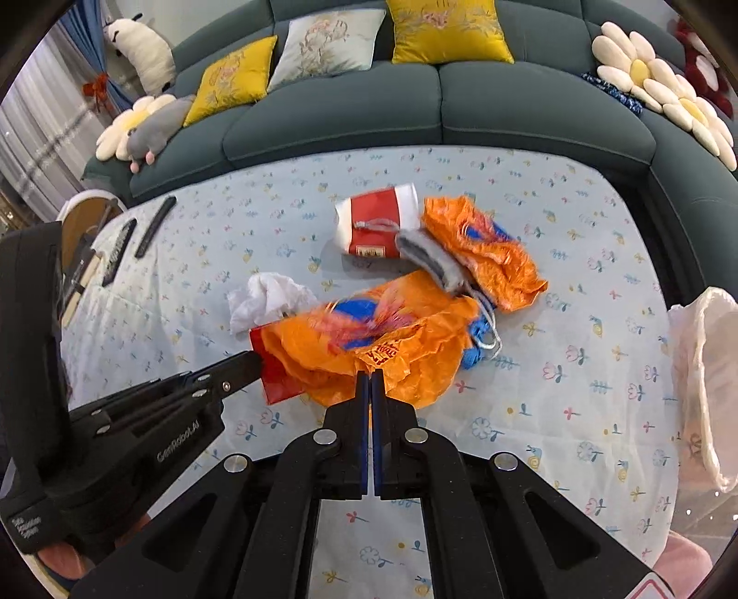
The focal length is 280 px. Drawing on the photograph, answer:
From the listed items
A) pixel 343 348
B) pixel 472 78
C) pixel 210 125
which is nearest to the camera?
pixel 343 348

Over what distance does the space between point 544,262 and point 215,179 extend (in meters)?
0.554

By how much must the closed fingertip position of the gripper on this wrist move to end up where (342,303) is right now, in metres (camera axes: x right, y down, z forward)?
(-0.022, -0.041, 0.080)

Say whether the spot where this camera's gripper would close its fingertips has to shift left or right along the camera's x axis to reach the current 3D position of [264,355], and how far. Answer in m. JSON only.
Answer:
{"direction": "left", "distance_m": 0.069}

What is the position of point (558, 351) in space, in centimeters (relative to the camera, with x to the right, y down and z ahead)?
(16.0, 3.6, 20.5)

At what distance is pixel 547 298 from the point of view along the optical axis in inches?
8.98

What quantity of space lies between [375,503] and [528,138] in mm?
818

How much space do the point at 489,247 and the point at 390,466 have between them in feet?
0.604

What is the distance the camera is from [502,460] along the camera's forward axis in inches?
2.60

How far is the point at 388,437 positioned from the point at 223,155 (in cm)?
103.3

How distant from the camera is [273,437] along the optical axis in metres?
0.219

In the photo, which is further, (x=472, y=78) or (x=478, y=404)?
(x=472, y=78)

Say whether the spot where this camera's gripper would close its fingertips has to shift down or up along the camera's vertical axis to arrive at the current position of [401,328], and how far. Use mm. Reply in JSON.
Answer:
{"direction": "up", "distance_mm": 24}

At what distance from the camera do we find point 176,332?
297mm

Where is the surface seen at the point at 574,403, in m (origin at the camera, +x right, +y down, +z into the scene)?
(0.166, 0.077, 0.182)

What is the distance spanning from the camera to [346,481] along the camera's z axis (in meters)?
0.067

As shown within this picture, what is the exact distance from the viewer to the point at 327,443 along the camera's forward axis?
7.5 centimetres

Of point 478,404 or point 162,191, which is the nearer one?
point 478,404

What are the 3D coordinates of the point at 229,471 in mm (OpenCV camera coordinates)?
(-38, 44, 62)

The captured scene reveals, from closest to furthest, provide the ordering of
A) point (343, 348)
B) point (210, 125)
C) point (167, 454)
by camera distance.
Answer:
point (167, 454), point (343, 348), point (210, 125)

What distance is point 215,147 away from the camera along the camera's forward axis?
2.520 feet

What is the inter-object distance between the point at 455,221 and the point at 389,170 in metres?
0.153

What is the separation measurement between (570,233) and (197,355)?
0.437 m

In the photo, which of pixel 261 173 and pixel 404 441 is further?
pixel 261 173

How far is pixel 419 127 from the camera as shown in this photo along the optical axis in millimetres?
636

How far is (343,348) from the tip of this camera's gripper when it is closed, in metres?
0.062

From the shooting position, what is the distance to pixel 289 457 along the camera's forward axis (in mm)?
69
